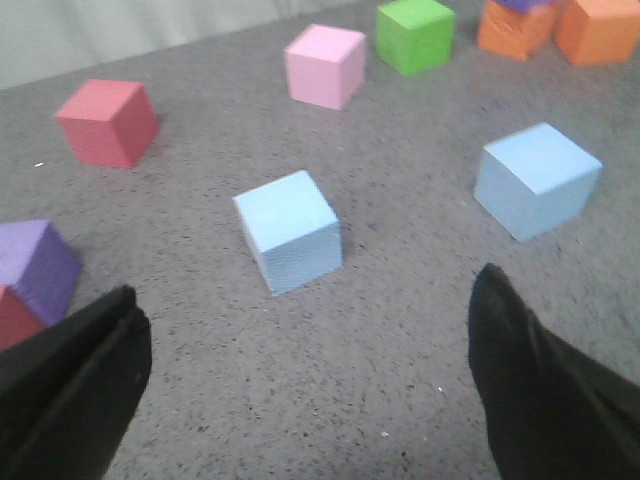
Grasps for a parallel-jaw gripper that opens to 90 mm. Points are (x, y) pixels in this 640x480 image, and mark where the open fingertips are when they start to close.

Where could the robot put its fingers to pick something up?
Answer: [[240, 255], [338, 215]]

